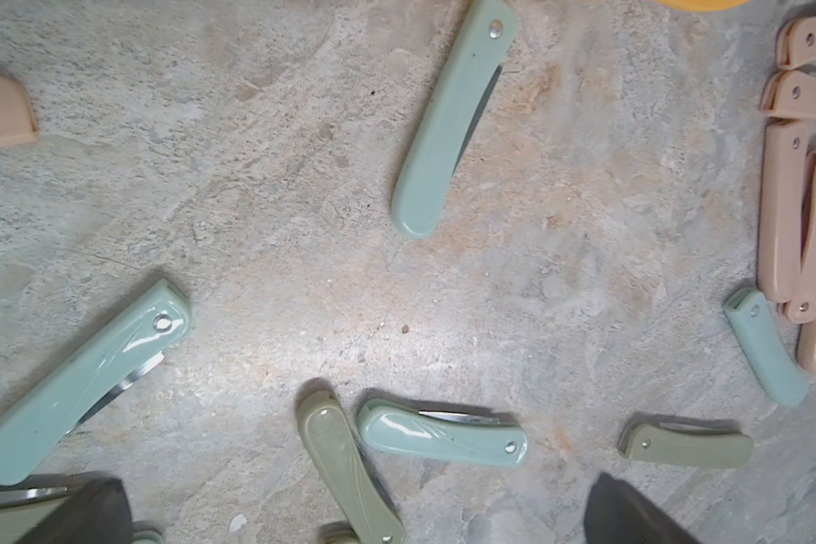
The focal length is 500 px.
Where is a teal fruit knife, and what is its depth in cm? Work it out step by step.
Location: (100, 371)
Endpoints: (64, 363), (102, 407)
Apparent span = sqrt((102 - 64)**2 + (407 - 363)**2) = 58 px
Physical span ~ 2.2 cm
Distance = focal length * physical span / apparent span = 500 * 2.2 / 58 = 19.0 cm
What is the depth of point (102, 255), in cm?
19.1
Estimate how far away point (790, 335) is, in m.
0.315
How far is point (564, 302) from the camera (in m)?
0.258
